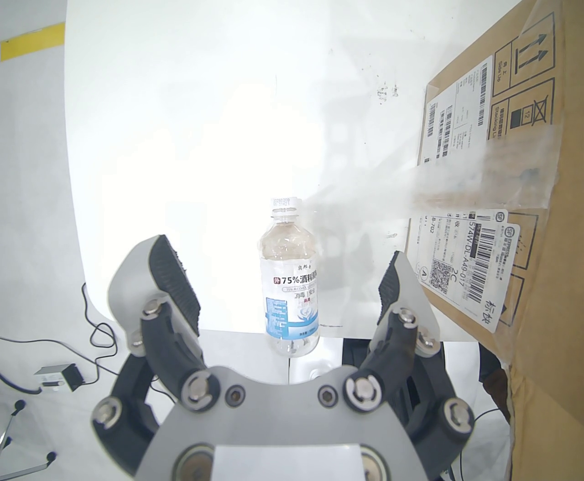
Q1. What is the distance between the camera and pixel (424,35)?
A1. 22.5 centimetres or so.

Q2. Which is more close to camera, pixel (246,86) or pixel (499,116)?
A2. Looks like pixel (499,116).

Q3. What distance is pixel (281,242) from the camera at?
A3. Somewhere near 21.7 centimetres.

